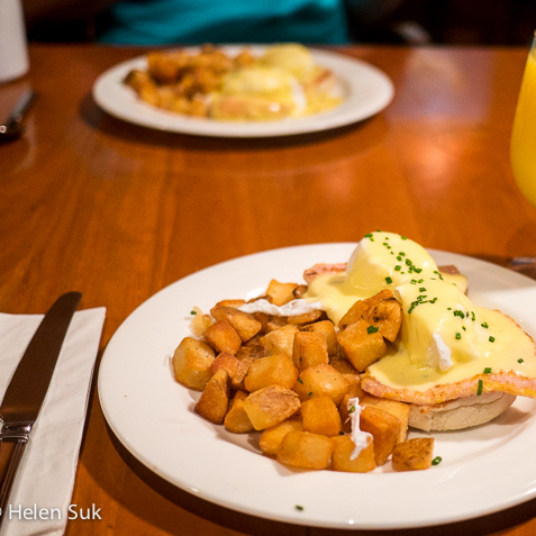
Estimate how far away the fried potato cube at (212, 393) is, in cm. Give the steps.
Opposite edges: (226, 371), (201, 416)
True span ≈ 2.4 cm
Apparent span = √((226 - 201)² + (416 - 371)²) = 51 px
Focal length ≈ 800 px
Depth = focal length · true span / apparent span = 800 · 2.4 / 51 = 37.6 cm
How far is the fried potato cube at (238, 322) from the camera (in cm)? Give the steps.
Opposite edges: (217, 304), (255, 335)
True span ≈ 2.5 cm
Apparent span = √((255 - 217)² + (335 - 304)²) = 49 px
Depth = focal length · true span / apparent span = 800 · 2.5 / 49 = 40.8 cm
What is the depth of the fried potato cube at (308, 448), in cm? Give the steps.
Opposite edges: (278, 451), (332, 451)
True span ≈ 2.3 cm
Apparent span = 332 - 278 = 54 px
Depth = focal length · true span / apparent span = 800 · 2.3 / 54 = 34.1 cm
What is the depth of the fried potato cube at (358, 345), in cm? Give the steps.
Opposite edges: (348, 325), (376, 361)
True span ≈ 2.1 cm
Apparent span = √((376 - 348)² + (361 - 325)²) = 46 px
Depth = focal length · true span / apparent span = 800 · 2.1 / 46 = 36.5 cm
